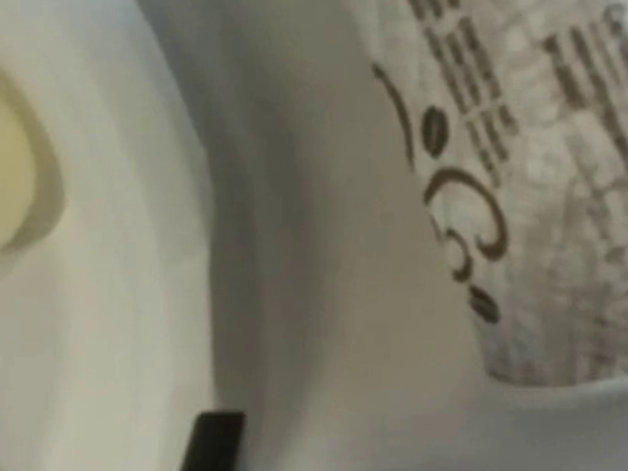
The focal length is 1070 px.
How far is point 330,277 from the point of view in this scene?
8.44 inches

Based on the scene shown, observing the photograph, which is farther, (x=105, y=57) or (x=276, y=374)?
(x=276, y=374)

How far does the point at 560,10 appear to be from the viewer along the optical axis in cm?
14.1

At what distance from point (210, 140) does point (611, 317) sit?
88mm

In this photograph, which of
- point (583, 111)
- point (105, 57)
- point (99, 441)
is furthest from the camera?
point (99, 441)

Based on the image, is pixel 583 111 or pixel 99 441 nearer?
pixel 583 111

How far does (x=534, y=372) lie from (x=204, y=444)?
5.2 cm

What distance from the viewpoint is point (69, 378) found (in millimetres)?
210

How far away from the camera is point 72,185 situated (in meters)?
0.198

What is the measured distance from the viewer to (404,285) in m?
0.216

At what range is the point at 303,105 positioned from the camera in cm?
20.4

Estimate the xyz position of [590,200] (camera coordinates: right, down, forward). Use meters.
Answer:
(0.037, -0.005, 0.145)

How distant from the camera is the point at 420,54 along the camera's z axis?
15.4cm

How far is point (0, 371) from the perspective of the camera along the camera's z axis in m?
0.210

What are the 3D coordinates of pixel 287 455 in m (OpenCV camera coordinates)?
(-0.006, 0.047, 0.225)

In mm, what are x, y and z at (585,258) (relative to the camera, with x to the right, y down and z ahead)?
(37, 3, 148)

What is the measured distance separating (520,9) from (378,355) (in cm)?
9.5

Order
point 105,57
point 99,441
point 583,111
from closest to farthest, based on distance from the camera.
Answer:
point 583,111
point 105,57
point 99,441

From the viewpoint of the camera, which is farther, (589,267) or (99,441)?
(99,441)

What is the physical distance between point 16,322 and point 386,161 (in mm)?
78

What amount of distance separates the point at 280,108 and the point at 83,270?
0.158 ft

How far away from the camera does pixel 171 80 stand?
7.31 inches
